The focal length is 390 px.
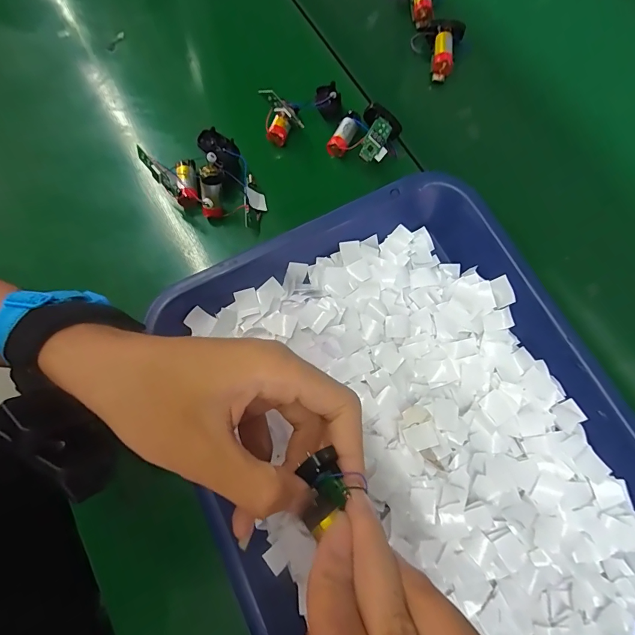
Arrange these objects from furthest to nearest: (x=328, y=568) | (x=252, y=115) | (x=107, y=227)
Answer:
(x=252, y=115), (x=107, y=227), (x=328, y=568)

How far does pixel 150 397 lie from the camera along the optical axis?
166 millimetres

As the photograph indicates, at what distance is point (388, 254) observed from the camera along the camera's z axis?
29.4 centimetres

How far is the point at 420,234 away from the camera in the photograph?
0.303 metres

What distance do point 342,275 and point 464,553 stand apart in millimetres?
189

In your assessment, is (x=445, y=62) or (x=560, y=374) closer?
(x=560, y=374)

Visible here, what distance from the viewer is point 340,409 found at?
18.1 cm

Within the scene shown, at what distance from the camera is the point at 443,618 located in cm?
13.1

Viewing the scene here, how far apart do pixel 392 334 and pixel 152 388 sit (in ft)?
0.518

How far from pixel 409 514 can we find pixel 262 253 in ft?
0.627

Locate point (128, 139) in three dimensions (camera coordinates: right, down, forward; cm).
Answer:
(-16.2, -15.2, 33.7)

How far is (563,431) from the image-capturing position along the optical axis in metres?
0.256

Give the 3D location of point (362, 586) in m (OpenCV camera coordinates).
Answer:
(0.015, 0.093, 0.137)

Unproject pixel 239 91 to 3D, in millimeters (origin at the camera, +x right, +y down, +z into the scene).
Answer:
(-96, -280, 488)

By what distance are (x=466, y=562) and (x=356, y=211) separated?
233 millimetres

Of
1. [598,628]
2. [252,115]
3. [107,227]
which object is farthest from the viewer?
[252,115]

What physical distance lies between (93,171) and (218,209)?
124 millimetres

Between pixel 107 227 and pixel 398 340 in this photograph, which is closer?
pixel 398 340

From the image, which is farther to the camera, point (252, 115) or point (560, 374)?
point (252, 115)

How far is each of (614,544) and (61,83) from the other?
0.545 metres

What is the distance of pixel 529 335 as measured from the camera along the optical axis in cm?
26.2

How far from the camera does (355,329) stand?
0.270 metres

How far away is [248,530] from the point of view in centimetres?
18.8
